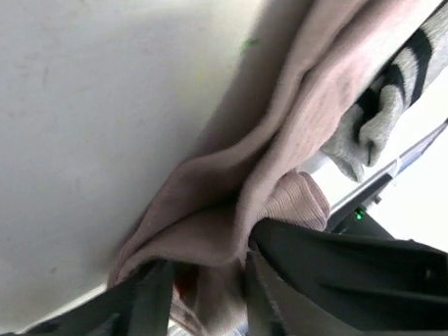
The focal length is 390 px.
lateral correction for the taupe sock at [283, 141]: right: 2.5 cm
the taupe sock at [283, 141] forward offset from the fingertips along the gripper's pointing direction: 1.4 cm
